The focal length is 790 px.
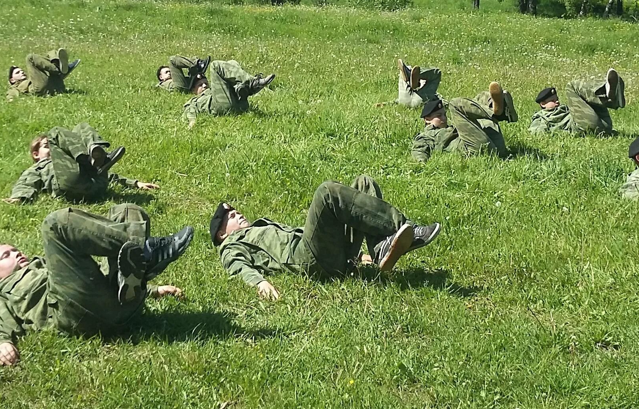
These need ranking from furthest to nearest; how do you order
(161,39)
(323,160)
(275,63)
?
(161,39), (275,63), (323,160)

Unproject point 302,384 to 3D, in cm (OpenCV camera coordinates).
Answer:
(-11, 114, 505)

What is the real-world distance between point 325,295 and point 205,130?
6465mm

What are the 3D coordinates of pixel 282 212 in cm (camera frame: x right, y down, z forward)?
(-41, 8, 883)

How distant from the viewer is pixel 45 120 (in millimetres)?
13172

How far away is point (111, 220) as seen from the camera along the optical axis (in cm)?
580

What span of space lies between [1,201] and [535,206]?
6096 mm

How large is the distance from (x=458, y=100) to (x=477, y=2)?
4367cm

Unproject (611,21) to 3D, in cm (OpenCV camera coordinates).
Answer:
(1181, -743, 3159)

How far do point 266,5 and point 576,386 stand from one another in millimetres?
32564

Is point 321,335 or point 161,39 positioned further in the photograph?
point 161,39

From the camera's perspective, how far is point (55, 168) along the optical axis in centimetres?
905

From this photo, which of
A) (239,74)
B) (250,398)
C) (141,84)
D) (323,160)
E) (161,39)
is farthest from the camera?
(161,39)

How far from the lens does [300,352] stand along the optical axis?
5.49 m

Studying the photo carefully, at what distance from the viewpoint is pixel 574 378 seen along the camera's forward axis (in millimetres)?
5007

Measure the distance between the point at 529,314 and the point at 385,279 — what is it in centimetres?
127

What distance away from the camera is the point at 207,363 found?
5323 mm

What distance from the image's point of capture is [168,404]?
4865 mm

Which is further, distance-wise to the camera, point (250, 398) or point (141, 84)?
point (141, 84)

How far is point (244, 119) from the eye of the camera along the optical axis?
42.8ft

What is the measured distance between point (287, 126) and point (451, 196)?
4.14 metres

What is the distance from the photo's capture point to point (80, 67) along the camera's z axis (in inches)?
757

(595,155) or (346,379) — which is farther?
(595,155)
